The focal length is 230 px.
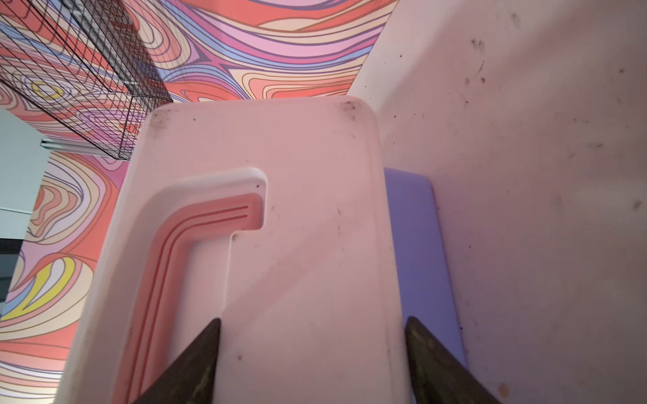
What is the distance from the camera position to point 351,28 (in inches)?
14.89

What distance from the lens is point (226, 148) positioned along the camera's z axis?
0.349ft

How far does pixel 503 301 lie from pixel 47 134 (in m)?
1.307

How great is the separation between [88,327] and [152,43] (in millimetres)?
545

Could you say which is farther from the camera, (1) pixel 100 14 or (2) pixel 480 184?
(1) pixel 100 14

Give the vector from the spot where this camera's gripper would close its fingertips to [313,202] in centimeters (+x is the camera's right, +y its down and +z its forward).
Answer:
(0.2, -5.0, 0.1)

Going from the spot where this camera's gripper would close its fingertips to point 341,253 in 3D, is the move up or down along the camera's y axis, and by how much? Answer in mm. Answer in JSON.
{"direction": "up", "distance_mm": 31}

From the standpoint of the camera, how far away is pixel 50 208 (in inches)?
33.36

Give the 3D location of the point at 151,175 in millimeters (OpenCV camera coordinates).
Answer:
(-76, -12, 107)

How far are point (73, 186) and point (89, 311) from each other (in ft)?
3.719

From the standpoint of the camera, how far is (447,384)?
0.064 m

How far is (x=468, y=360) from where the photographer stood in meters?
0.159

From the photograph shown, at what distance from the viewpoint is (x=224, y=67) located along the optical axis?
49.0cm

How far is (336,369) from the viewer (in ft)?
0.260

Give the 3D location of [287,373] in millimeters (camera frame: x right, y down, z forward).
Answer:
(-8, 57, 80)

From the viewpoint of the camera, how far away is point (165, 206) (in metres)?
0.107

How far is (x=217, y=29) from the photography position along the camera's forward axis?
1.332 ft

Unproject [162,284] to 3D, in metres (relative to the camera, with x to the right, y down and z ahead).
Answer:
(-0.066, 0.034, 0.100)

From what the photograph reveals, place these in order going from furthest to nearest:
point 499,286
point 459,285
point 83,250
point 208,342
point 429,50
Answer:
point 83,250 → point 429,50 → point 459,285 → point 499,286 → point 208,342

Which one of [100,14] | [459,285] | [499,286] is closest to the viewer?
[499,286]

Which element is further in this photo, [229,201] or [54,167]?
[54,167]

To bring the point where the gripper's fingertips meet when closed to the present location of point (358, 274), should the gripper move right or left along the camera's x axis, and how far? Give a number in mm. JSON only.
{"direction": "right", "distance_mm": 19}

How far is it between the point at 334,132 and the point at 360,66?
16.36 inches

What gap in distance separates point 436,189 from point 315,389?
181 mm

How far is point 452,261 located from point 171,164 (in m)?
0.202

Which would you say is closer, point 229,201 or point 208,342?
point 208,342

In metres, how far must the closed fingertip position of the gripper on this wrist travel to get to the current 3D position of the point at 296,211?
0.047
